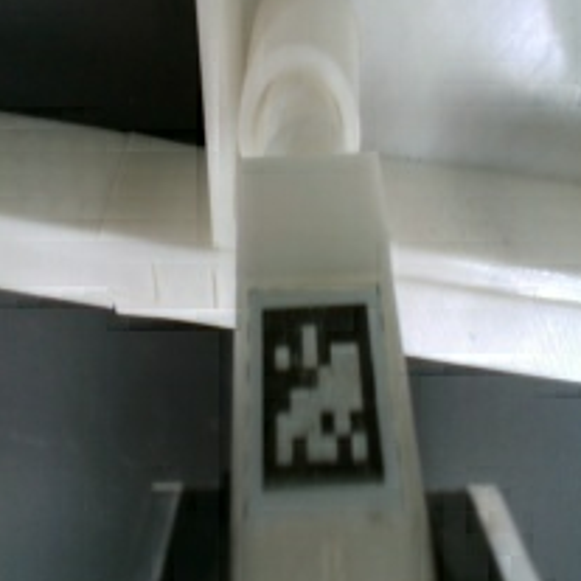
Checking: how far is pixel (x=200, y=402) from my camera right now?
Close to 22.8 cm.
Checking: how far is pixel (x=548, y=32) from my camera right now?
Close to 12.8 cm.
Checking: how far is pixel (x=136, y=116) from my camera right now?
Close to 15.6 cm.
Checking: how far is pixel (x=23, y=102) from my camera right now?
Close to 15.7 cm.
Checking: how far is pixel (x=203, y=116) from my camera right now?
Close to 15.3 cm.
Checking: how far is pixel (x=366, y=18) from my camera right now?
Close to 13.0 cm.
